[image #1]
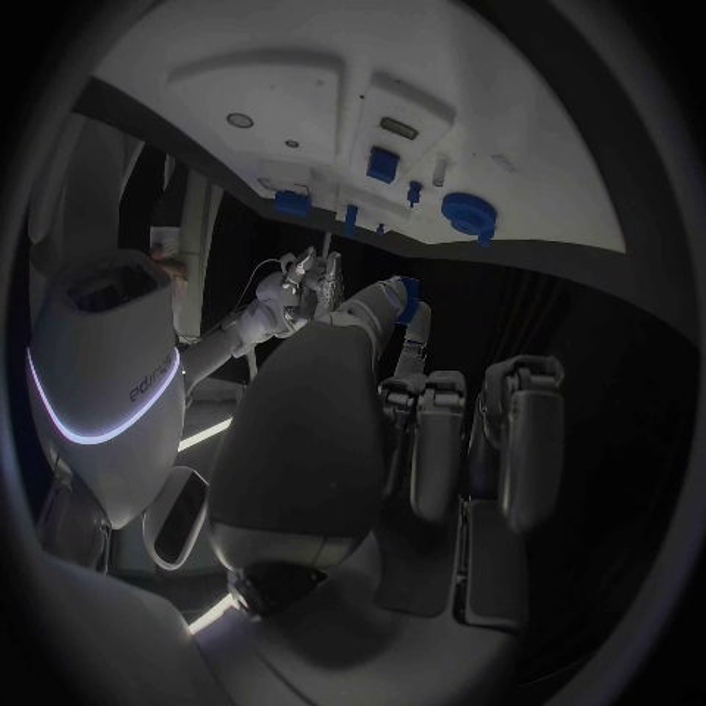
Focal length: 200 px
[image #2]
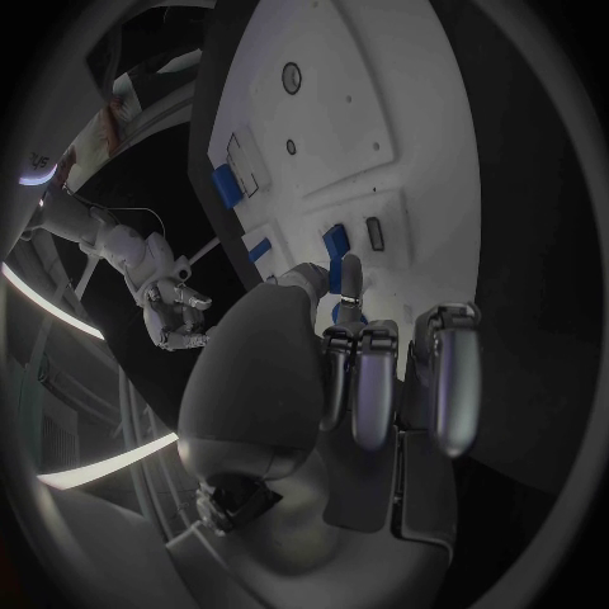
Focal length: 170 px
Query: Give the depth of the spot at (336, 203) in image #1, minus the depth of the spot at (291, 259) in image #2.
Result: 5.8 cm
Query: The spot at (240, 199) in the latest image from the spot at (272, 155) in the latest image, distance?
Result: 12.2 cm
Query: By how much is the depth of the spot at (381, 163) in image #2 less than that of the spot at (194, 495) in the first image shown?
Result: 23.8 cm
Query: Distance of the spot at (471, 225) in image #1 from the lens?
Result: 17.2 cm
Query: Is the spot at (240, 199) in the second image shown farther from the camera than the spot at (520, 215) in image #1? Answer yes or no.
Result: Yes
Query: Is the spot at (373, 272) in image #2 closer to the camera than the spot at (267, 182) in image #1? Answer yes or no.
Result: Yes
